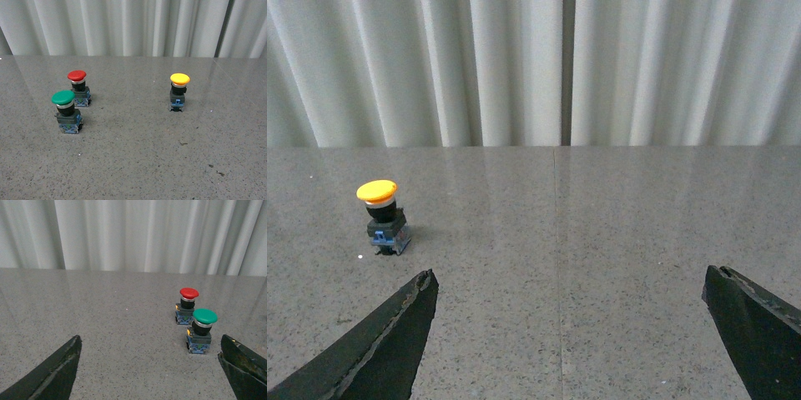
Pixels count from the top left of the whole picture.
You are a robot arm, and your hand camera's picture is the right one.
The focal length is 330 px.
**sideways offset the yellow button at (384, 217) vs gripper**
Around 164 mm to the left.

**Still short of the yellow button at (384, 217) after the jaws advance 100 mm straight ahead? Yes or no?**
yes

